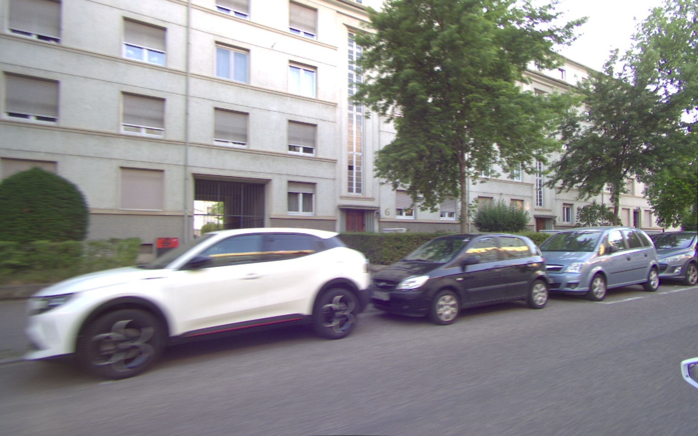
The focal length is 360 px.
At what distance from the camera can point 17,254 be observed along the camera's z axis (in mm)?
7815

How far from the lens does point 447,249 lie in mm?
7661

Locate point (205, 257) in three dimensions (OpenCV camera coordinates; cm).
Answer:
(-174, 43, 427)

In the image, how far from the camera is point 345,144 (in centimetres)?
2024

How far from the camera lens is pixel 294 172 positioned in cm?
1829

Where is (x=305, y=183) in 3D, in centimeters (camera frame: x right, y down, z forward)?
(-241, -187, 1883)

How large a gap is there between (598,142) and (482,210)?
6.38 metres

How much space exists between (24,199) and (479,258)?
10494mm

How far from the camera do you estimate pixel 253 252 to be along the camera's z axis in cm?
455

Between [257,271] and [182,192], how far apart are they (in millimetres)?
12947

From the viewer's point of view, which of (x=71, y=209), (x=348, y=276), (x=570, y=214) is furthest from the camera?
(x=570, y=214)

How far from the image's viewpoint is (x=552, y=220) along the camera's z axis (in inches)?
1169

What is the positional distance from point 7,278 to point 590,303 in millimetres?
12032

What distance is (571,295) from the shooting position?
791 cm

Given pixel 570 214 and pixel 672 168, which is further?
pixel 570 214

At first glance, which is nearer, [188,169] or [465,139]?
[465,139]

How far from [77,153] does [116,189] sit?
180 centimetres

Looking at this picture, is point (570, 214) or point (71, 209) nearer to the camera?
point (71, 209)

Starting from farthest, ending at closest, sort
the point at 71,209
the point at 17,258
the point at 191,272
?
the point at 71,209
the point at 17,258
the point at 191,272

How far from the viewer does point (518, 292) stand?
682cm

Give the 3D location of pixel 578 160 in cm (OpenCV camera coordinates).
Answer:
(1287, -327, 2029)

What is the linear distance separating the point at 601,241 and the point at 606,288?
1375mm

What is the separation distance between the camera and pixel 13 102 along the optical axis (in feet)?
42.9
